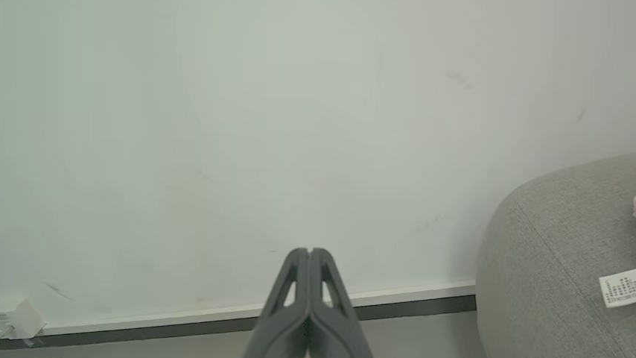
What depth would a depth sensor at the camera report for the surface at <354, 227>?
0.65m

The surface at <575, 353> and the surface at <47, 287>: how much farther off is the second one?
0.54m

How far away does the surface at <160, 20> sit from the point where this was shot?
0.54m

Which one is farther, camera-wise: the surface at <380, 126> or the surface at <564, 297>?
the surface at <380, 126>

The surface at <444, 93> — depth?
0.54m

